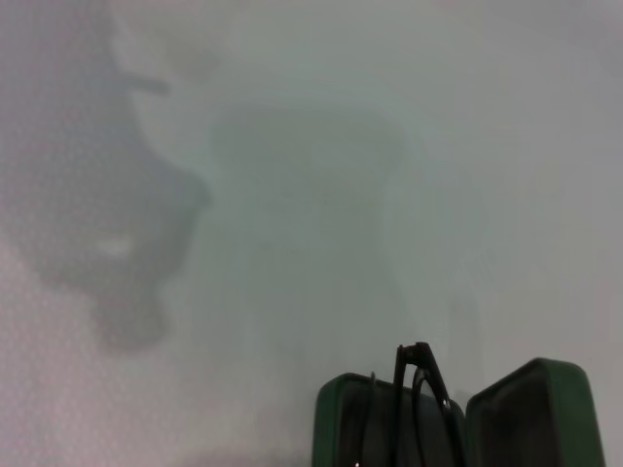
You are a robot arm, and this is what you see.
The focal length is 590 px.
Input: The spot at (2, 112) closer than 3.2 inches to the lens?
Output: No.
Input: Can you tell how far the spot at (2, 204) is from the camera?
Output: 17.3 centimetres.
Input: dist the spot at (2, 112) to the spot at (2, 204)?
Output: 3.1 centimetres.
